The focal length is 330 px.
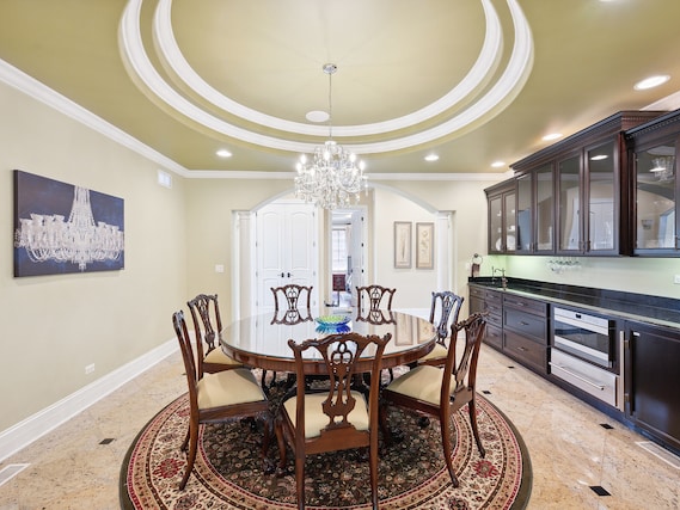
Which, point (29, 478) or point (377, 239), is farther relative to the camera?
point (377, 239)

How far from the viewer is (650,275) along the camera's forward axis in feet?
9.71

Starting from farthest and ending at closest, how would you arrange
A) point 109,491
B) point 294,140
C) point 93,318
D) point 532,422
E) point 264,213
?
point 264,213 > point 294,140 > point 93,318 > point 532,422 > point 109,491

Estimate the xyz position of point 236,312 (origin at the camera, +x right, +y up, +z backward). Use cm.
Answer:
(-163, -90, -519)

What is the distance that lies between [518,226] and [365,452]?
11.6 feet

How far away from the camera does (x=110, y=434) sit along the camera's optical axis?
2.55 m

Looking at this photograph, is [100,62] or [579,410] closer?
[100,62]

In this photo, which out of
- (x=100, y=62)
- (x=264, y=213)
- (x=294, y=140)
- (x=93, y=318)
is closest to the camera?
(x=100, y=62)

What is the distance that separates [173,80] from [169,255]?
8.25 feet

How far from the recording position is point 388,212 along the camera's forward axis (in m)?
7.61

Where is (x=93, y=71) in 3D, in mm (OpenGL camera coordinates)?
(-1761, 1319, -2368)

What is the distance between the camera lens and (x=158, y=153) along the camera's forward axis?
4182 millimetres

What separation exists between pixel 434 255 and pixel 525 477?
5841mm

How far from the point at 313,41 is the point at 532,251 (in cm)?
343

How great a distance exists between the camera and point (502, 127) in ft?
10.9

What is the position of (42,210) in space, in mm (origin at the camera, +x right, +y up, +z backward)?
(-2310, 345, -2573)

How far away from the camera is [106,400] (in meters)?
3.14

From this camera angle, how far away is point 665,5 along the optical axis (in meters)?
1.72

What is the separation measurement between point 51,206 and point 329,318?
95.4 inches

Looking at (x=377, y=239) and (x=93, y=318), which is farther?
(x=377, y=239)

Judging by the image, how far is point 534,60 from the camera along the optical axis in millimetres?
2229

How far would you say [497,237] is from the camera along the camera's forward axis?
16.3ft

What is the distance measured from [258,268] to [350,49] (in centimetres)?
467
